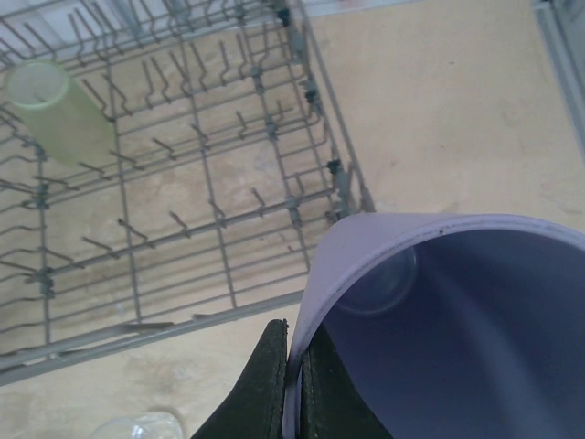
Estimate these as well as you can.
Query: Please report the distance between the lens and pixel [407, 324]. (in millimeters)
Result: 178 mm
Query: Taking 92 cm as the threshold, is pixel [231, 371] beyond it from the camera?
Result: no
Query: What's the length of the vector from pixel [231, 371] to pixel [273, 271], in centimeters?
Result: 12 cm
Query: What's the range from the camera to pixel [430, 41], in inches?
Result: 19 in
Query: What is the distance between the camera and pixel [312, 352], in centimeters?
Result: 7 cm
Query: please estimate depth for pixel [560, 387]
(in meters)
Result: 0.11 m
